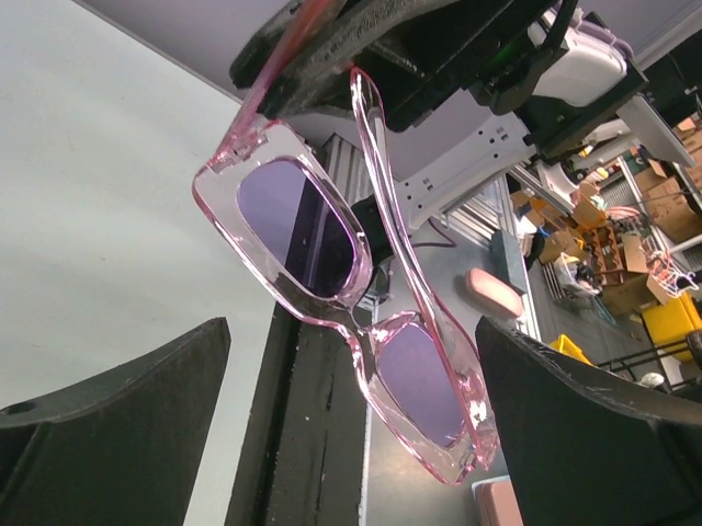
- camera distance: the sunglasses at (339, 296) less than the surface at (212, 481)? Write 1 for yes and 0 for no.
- 1
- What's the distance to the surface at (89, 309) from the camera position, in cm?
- 44.2 centimetres.
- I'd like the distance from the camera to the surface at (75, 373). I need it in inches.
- It's 16.1 inches away.
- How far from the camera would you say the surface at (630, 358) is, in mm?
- About 3146 millimetres from the camera.
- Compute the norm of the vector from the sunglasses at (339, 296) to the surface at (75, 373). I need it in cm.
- My estimate is 38.2 centimetres.
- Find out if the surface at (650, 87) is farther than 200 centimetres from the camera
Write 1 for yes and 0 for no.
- 0
